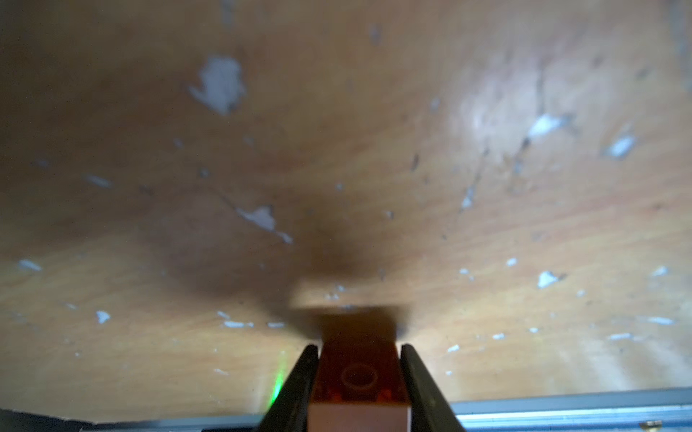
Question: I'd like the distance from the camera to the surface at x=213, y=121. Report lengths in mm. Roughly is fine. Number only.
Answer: 38

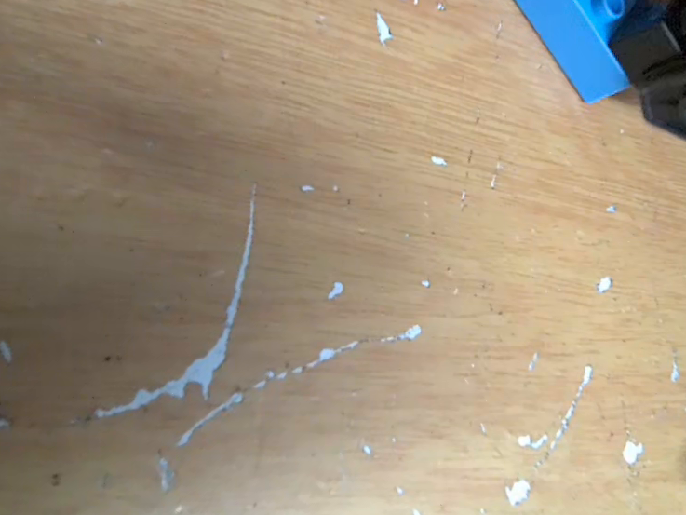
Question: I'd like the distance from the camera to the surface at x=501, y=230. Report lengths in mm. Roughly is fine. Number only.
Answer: 192

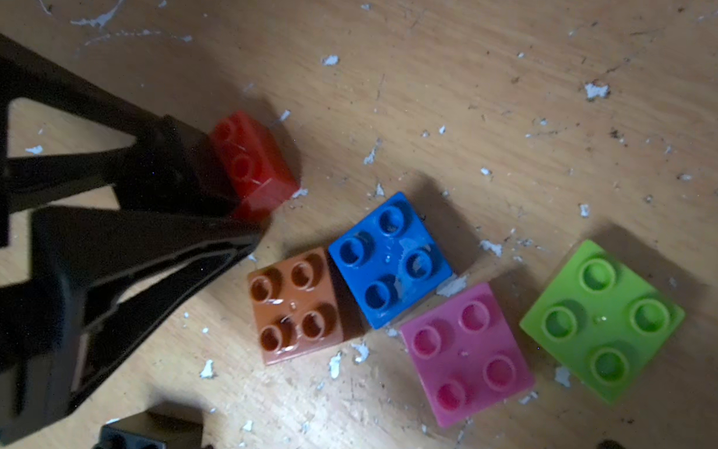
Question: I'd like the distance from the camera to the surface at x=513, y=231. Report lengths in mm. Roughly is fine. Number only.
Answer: 133

